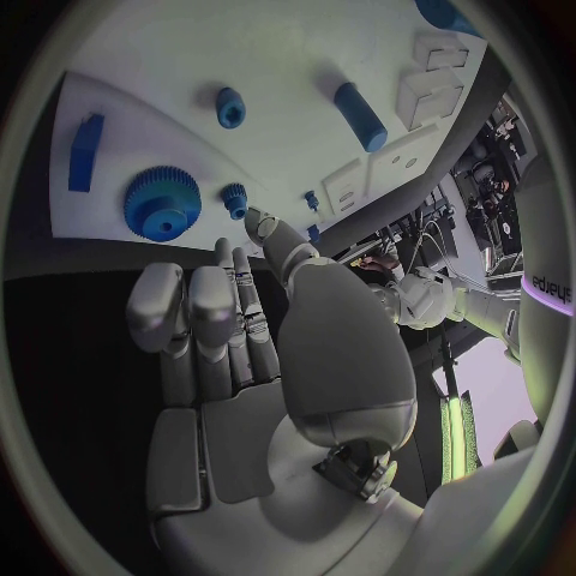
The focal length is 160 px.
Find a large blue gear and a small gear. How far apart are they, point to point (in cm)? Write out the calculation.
Large blue gear: at (162, 202), depth ≈ 8.7 cm
Small gear: at (234, 197), depth ≈ 12.8 cm
Offset across the image ≈ 4.4 cm
Depth offset = 12.8 − 8.7 = 4.1 cm
Straight-line distance = √(offset across the image² + depth offset²) = √(4.4² + 4.1²) = 6.0 cm
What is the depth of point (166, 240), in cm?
11.2
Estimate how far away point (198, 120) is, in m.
0.058
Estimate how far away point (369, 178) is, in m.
0.191
